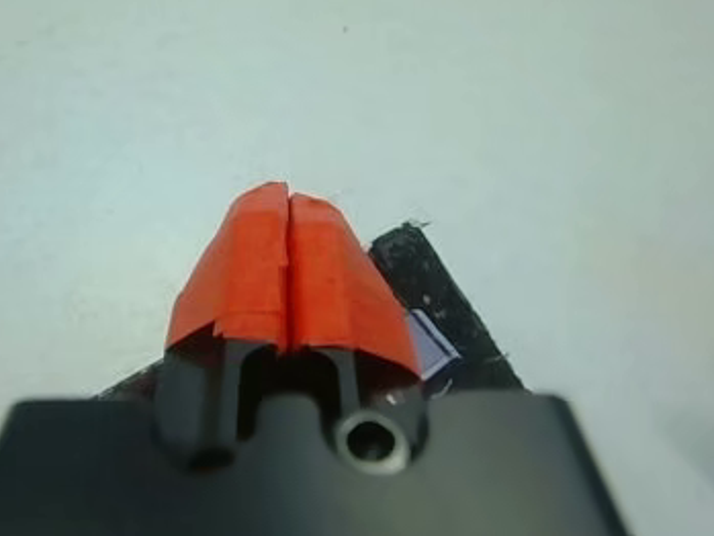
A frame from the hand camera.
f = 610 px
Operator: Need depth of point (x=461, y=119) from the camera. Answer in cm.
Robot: 27.6 centimeters
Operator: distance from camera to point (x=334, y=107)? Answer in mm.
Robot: 251 millimeters
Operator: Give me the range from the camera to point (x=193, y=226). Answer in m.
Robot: 0.182 meters
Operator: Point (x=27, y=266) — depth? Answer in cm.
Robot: 15.3 centimeters
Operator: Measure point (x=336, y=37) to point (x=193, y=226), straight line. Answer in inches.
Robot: 6.0 inches
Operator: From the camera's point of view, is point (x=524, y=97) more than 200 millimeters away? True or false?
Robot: true
